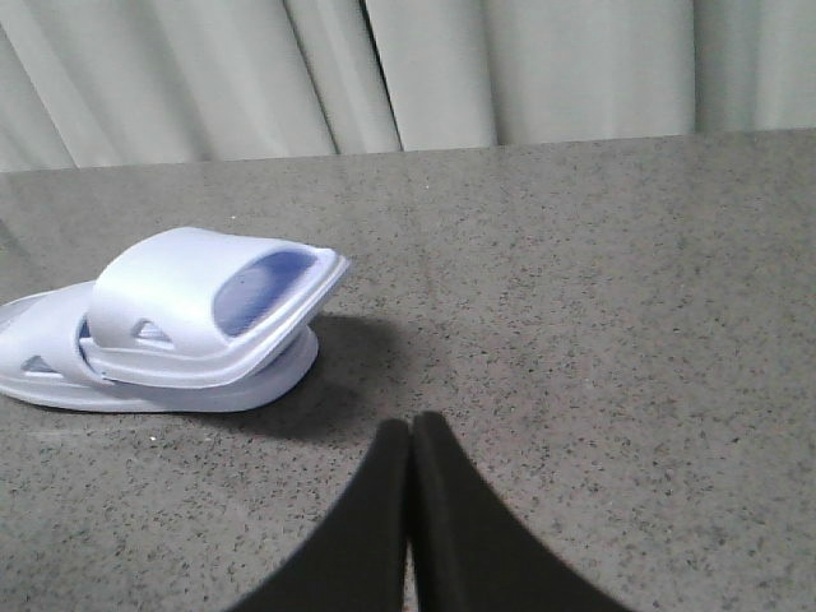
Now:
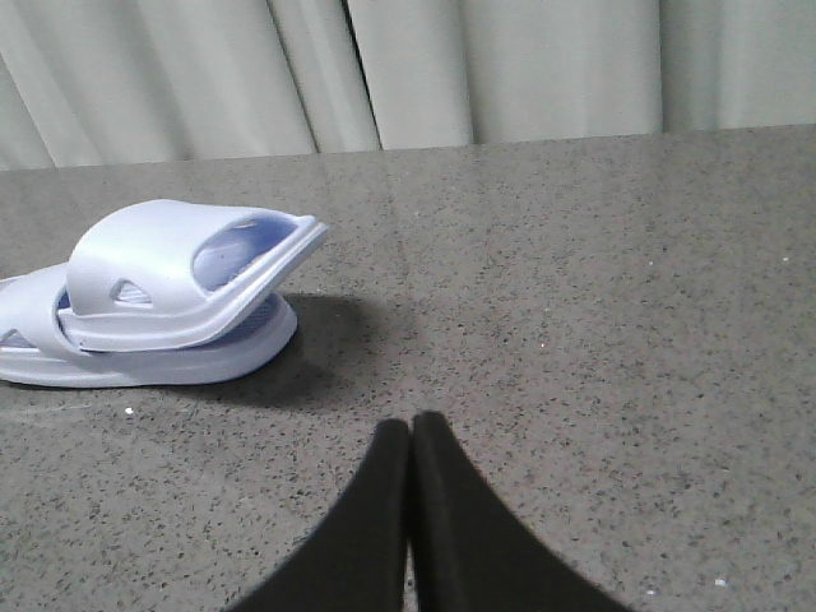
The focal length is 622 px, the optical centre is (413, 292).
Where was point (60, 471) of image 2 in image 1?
[86, 502]
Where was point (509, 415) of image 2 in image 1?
[535, 455]
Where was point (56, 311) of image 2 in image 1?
[78, 340]
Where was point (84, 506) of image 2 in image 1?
[110, 541]
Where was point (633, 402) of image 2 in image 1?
[664, 445]
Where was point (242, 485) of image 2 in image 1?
[265, 524]
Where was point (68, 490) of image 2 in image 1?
[94, 523]
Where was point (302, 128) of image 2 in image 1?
[322, 128]
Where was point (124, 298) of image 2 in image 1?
[145, 336]
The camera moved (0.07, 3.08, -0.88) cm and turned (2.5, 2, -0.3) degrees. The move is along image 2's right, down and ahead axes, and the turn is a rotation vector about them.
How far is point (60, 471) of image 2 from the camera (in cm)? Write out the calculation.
Same point in image 1: (86, 502)
Lens distortion: small
Without the rotation = (86, 502) rotated by (-2.5, -2, 0.3) degrees = (51, 535)
Parallax in y = 535 - 471 = 64 px
Pixels from centre = 535 - 292 = 243 px
Depth = (focal length * move down - pixels from centre * move ahead) / parallax = (622 * 3.08 - 243 * (-0.88)) / 64 = (1915.76 - (-213.84)) / 64 = 2129.6 / 64 = 33.3 cm
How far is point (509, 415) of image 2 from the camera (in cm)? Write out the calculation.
Same point in image 1: (535, 455)
Lens distortion: small
Without the rotation = (535, 455) rotated by (-2.5, -2, 0.3) degrees = (513, 484)
Parallax in y = 484 - 415 = 69 px
Pixels from centre = 484 - 292 = 192 px
Depth = (focal length * move down - pixels from centre * move ahead) / parallax = (622 * 3.08 - 192 * (-0.88)) / 69 = (1915.76 - (-168.96)) / 69 = 2084.72 / 69 = 30.2 cm
